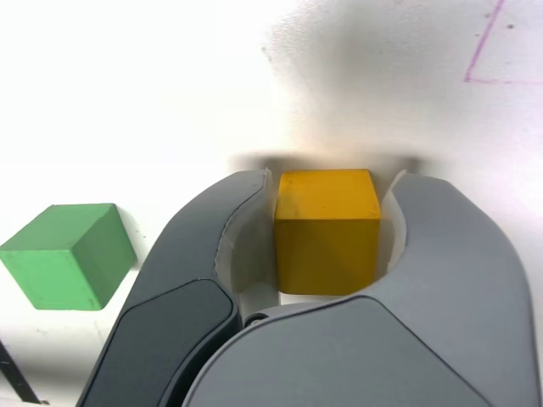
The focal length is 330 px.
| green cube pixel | (68, 254) |
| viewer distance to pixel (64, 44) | 5.4 in |
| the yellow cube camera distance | 4.6 in |
